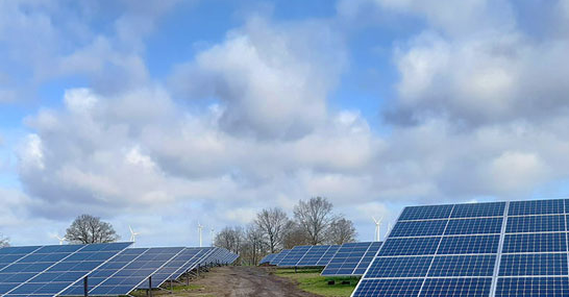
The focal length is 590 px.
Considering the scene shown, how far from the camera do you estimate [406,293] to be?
1415cm

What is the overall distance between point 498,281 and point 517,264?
1.00 meters

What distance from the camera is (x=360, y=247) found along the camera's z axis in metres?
60.3

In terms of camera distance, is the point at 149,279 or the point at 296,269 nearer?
the point at 149,279

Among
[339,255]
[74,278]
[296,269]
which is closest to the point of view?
[74,278]

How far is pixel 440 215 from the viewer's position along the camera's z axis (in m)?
18.9

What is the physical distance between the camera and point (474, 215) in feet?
59.8

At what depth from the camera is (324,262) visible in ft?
220

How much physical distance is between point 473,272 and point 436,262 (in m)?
1.19

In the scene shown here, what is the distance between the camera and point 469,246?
624 inches

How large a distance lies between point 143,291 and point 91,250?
576 inches

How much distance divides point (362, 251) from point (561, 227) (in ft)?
138

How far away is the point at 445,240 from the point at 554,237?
2822 mm

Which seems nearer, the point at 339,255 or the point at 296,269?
the point at 339,255

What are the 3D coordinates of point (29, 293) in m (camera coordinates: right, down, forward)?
(-12.08, 6.87, 27.29)

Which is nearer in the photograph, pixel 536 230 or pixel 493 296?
pixel 493 296

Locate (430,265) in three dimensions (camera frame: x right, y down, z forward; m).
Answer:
(3.85, 3.07, 15.33)

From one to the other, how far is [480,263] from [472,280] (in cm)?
92

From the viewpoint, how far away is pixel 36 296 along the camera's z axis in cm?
2672

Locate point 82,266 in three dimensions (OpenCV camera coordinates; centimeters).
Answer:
(-1091, 637, 3124)

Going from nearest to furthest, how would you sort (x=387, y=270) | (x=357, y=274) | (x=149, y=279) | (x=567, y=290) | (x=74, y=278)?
1. (x=567, y=290)
2. (x=387, y=270)
3. (x=74, y=278)
4. (x=149, y=279)
5. (x=357, y=274)

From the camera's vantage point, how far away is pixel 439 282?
14310 mm

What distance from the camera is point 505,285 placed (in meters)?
13.6
